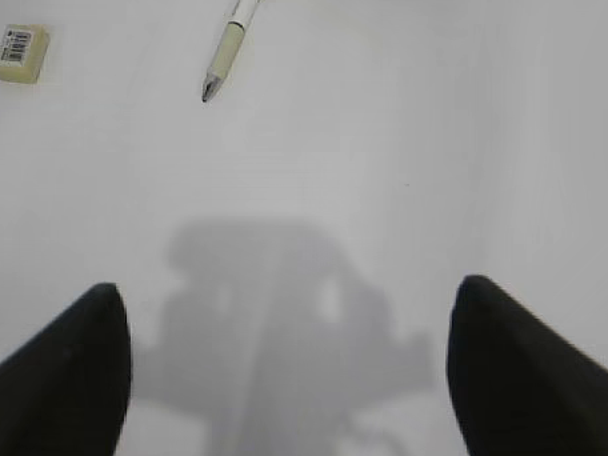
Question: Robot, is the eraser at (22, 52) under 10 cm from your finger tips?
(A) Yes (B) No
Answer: B

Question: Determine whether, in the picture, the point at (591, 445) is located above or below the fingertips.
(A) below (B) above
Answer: A

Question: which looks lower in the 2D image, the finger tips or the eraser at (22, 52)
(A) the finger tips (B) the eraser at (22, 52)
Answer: A

